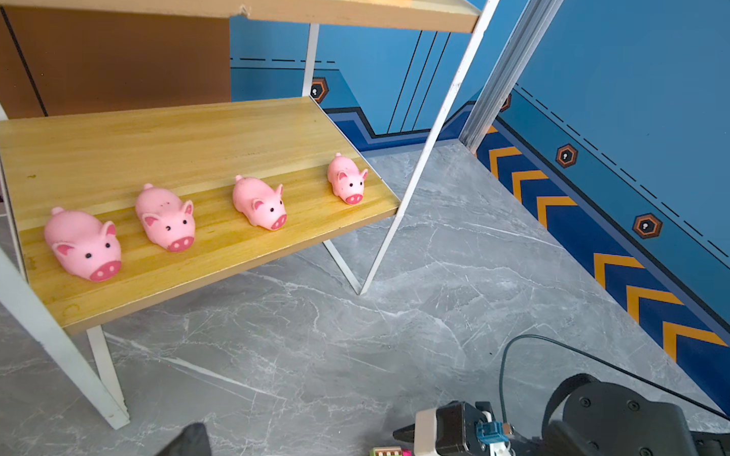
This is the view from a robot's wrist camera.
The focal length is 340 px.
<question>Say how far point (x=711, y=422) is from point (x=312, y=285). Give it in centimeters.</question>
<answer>roughly 65.0 cm</answer>
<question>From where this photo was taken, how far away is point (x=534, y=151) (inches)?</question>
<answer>roughly 30.3 in</answer>
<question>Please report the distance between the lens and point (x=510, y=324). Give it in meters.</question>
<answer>roughly 0.512 m</answer>
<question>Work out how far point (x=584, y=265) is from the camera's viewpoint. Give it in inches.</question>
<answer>roughly 28.4 in</answer>
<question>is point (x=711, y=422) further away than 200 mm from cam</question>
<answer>yes</answer>
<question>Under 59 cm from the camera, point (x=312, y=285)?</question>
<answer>yes</answer>
